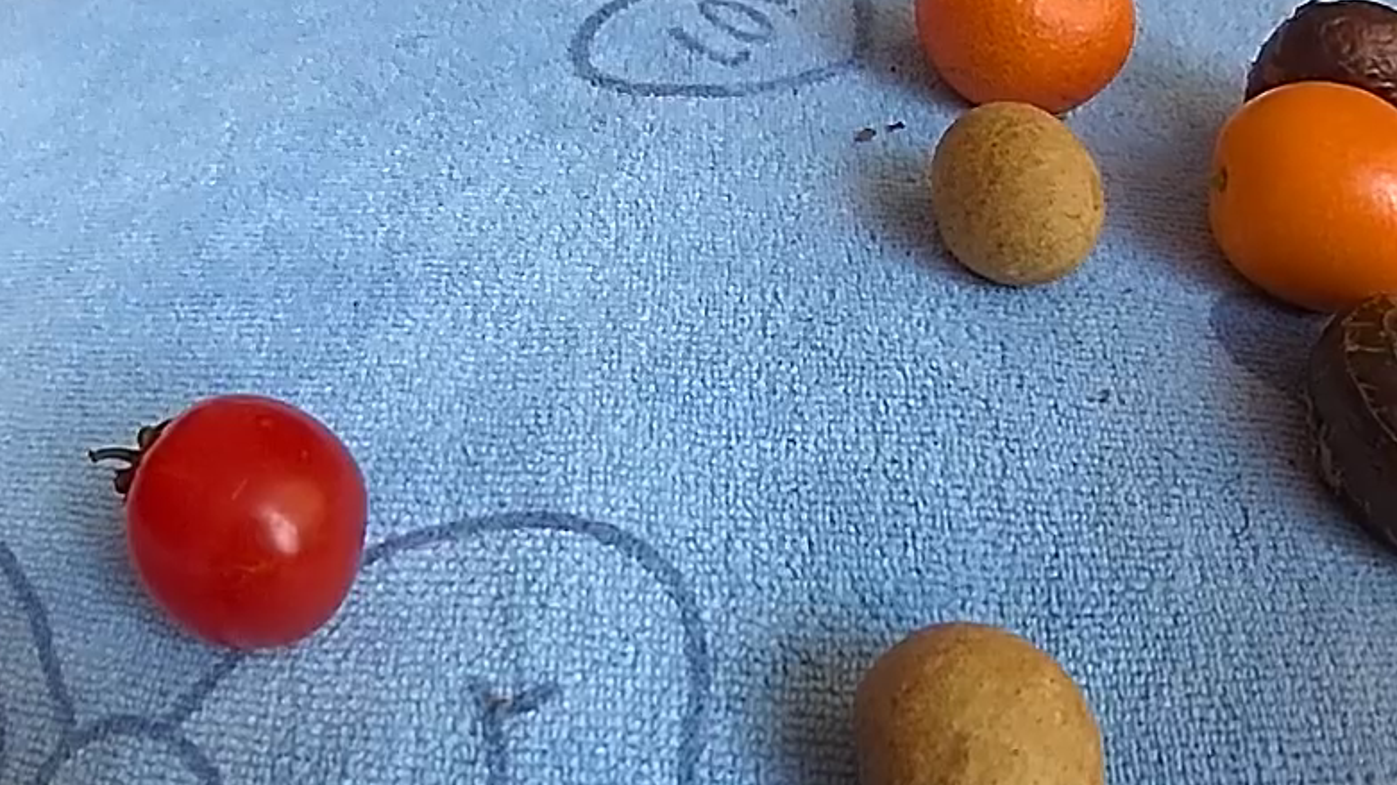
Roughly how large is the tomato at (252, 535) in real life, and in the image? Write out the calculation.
Actual size ≈ 3.0 cm
Edges: (206, 400), (291, 647)
Size in pixels = √((291 - 206)² + (647 - 400)²) = 261 px
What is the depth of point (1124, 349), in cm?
14.9
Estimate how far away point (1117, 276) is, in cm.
15.8
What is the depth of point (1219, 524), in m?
0.131
